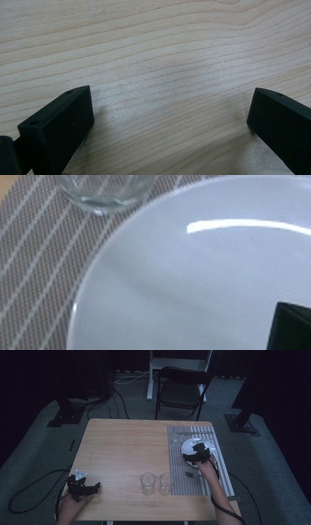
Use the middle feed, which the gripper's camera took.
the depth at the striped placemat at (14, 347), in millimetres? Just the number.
163
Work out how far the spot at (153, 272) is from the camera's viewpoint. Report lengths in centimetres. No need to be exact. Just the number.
19
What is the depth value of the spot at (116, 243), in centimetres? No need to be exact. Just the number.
18
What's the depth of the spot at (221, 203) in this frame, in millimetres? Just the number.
211
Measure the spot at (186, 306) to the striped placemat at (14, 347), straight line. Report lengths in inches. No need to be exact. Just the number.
3
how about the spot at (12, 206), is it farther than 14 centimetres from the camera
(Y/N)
Y
